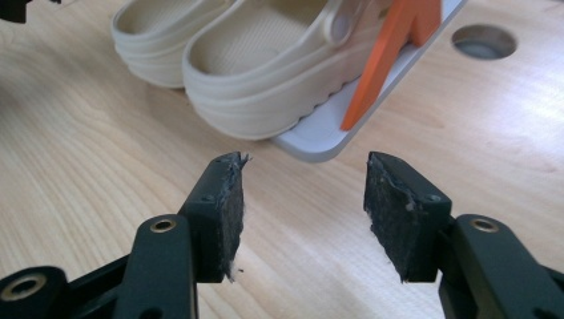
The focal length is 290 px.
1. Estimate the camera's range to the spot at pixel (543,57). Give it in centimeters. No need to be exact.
23 cm
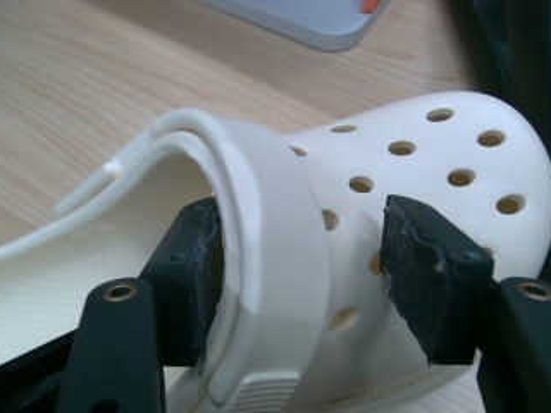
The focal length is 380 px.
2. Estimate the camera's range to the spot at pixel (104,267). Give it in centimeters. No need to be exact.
15 cm
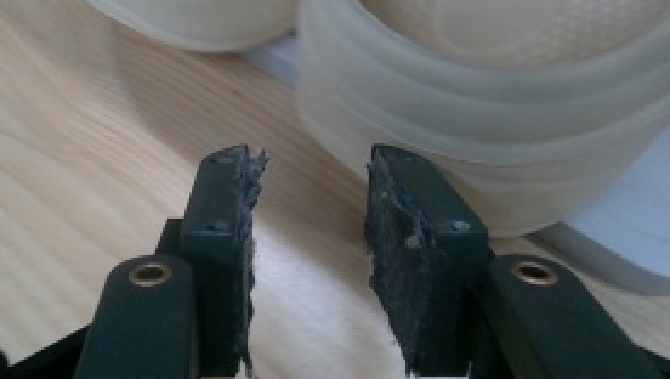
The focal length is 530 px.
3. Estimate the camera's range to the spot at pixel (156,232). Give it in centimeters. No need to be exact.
15 cm
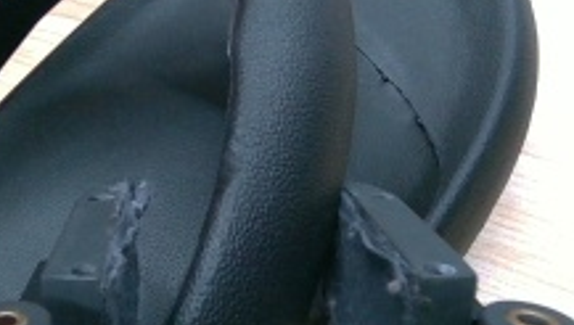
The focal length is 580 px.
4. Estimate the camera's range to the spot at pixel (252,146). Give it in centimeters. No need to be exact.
8 cm
